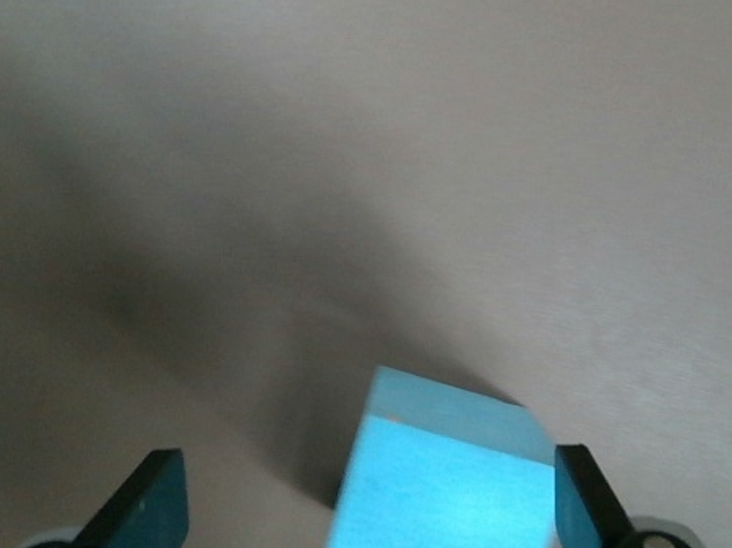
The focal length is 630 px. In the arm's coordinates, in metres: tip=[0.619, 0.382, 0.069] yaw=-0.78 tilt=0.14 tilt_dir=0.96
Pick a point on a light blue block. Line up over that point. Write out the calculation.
Light blue block: pixel (443, 522)
Going straight down, the gripper lands at: (375, 440)
Offset right in the image ~ 0.019 m
Offset up in the image ~ -0.023 m
Image right, in the arm's axes = (cos(yaw), sin(yaw)) = (cos(-0.78), sin(-0.78)) = (0.711, -0.703)
Image up, in the arm's axes = (-sin(yaw), cos(yaw)) = (0.703, 0.711)
Move = offset right * image right + offset up * image up = 0.019 * (0.711, -0.703) + (-0.023) * (0.703, 0.711) = (-0.003, -0.030) m
New position = tip + move = (0.619, 0.382) + (-0.003, -0.030) = (0.616, 0.352) m
Distance to move = sqrt((-0.003)**2 + (-0.030)**2) = 0.030 m
Lined up to begin with (within 0.02 m)? 0.030 >= 0.02, so no
